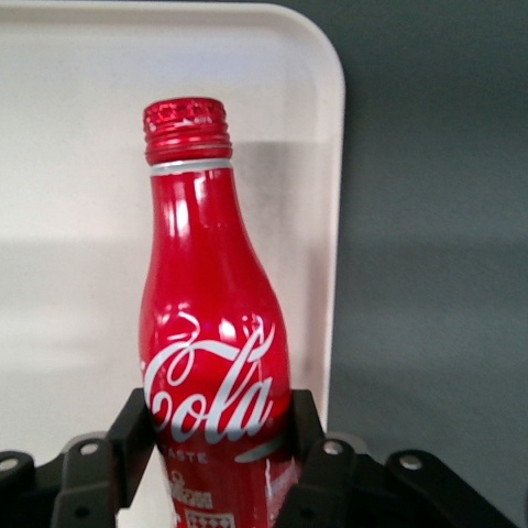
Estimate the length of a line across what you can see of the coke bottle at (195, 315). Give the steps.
Physical size: about 4.1 cm
Edges: (140, 320), (278, 308)
Size in the image = sqrt((278 - 140)^2 + (320 - 308)^2) = 139 px
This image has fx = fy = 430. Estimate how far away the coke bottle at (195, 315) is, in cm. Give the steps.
Depth = focal length * physical size / size in the image = 430 * 4.1 / 139 = 12.7 cm
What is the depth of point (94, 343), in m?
0.20
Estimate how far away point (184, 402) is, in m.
0.12
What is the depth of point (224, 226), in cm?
12.2
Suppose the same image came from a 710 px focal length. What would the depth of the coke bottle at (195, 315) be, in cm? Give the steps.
Depth = focal length * physical size / size in the image = 710 * 4.1 / 139 = 20.9 cm
